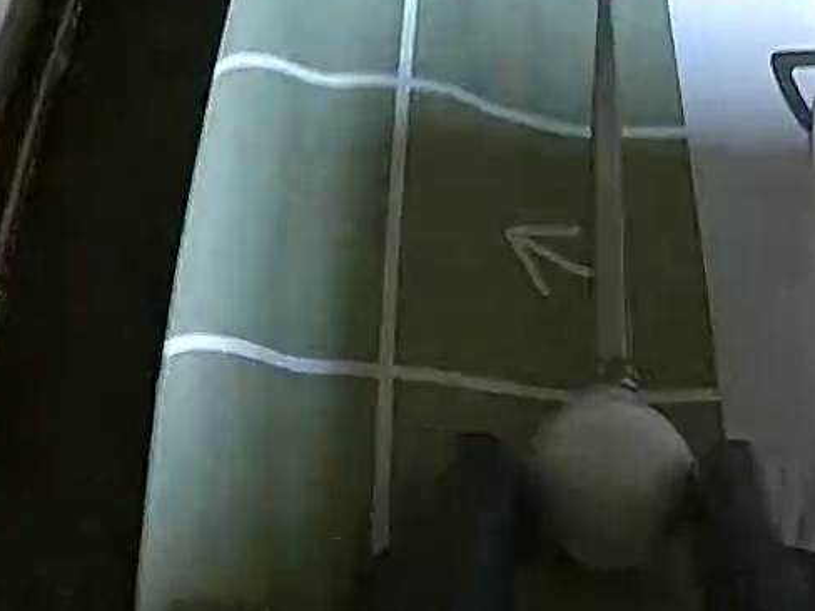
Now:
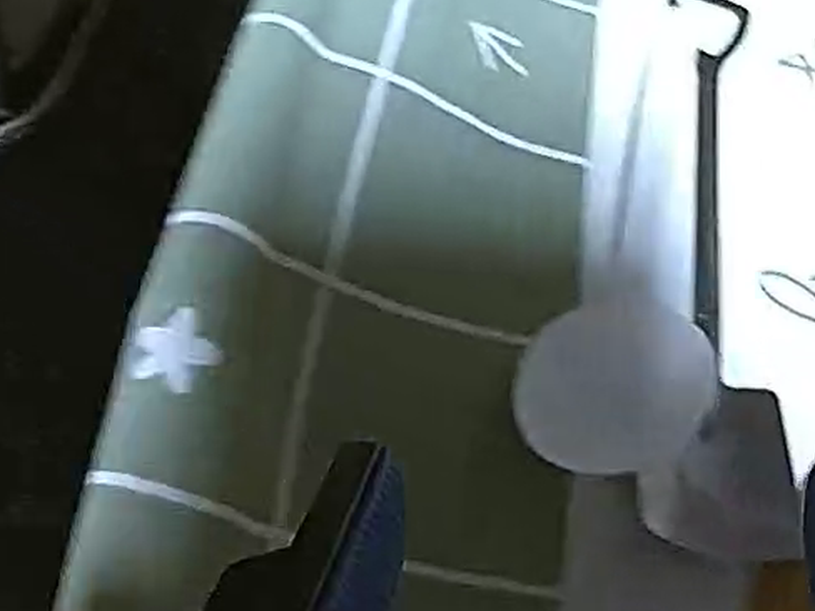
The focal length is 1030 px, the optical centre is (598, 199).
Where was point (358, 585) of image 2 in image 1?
on the gripper
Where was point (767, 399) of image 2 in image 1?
out of view
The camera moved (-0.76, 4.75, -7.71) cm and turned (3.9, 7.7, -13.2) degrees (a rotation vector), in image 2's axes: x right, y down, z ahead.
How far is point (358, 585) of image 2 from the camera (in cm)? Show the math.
In image 1: it moves with the camera, so can't triangulate
Depth by eye: about 9.4 cm
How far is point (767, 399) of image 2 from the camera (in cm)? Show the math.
In image 1: out of view, so can't triangulate
Depth by eye: about 20.2 cm
